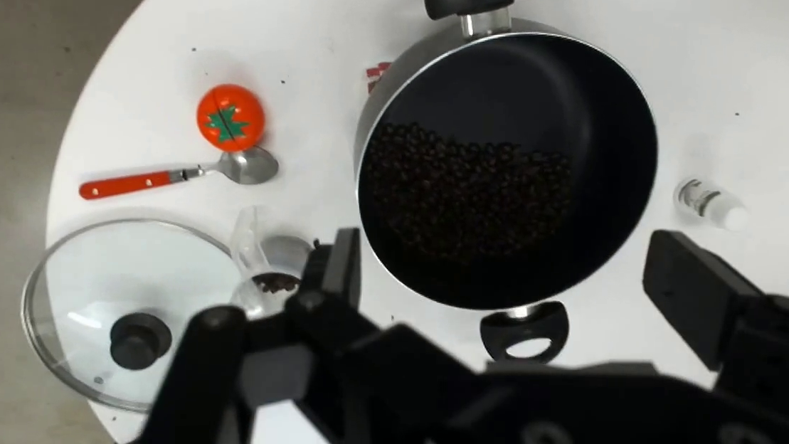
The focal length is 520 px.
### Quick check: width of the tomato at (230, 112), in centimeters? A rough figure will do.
roughly 6 centimeters

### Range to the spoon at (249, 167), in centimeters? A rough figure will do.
The spoon at (249, 167) sits about 49 centimeters away.

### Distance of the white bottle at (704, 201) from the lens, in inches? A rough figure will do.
Depth: 20 inches.

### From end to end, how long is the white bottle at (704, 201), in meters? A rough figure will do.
Probably 0.08 meters.

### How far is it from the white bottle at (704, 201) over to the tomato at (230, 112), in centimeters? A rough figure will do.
Estimated: 46 centimeters.

